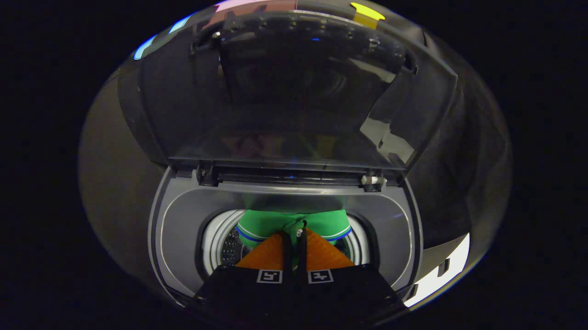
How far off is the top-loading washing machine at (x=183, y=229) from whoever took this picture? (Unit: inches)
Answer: 5.7 in
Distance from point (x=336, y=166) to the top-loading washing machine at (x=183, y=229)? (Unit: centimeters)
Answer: 23.2 cm
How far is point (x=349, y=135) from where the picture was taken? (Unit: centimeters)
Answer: 15.9 cm
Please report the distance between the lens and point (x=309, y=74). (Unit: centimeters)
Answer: 10.2 cm
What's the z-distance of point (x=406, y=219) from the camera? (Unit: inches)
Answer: 6.5 in
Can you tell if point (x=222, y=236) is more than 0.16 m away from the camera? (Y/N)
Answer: Y
